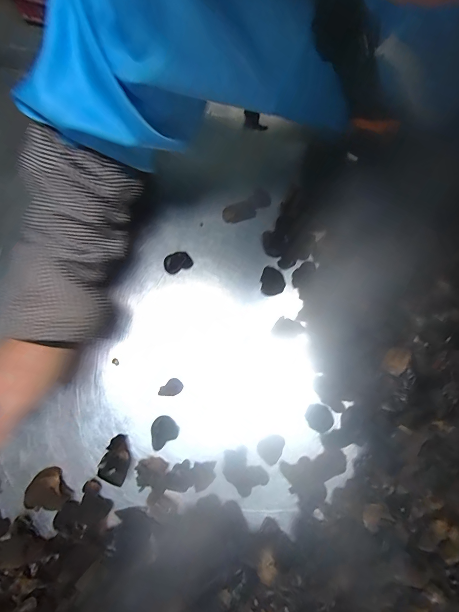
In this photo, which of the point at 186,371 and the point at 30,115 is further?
the point at 186,371

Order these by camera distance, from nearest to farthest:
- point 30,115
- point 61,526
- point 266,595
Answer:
point 30,115 < point 266,595 < point 61,526

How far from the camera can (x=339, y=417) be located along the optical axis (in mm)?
393

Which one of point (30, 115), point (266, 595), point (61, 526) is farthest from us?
point (61, 526)

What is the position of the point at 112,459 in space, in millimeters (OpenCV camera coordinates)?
(-138, 182, 387)

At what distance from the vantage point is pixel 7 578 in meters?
0.338

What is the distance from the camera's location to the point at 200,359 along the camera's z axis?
42.2 centimetres

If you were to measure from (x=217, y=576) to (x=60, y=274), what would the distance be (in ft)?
1.182

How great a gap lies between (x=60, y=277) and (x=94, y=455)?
0.212 meters

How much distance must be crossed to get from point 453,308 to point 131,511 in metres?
0.418

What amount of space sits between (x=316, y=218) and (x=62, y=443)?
0.419 meters

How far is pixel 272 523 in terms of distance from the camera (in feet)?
1.230

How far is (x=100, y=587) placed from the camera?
334 millimetres

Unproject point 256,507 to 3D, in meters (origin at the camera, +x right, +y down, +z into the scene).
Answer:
(0.031, 0.234, 0.380)

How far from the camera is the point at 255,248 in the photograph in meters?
0.433

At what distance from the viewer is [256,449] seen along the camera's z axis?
1.299 ft

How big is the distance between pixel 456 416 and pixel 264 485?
218mm

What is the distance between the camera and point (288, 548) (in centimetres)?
35.9

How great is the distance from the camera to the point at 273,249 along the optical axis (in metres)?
0.431

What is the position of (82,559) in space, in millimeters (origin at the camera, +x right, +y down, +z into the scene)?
(-157, 270, 348)

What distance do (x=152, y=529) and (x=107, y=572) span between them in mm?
56

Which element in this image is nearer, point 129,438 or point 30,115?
point 30,115

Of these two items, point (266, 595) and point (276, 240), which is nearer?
point (266, 595)
